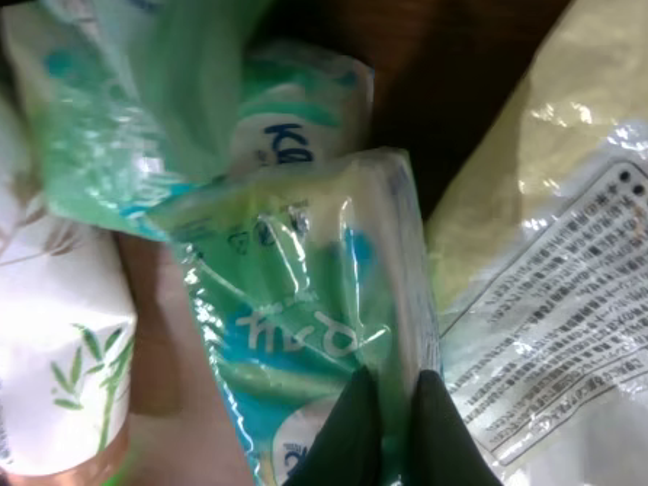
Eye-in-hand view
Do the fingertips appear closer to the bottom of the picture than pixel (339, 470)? no
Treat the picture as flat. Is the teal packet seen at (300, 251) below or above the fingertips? above
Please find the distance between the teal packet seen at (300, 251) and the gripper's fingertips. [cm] 3.7
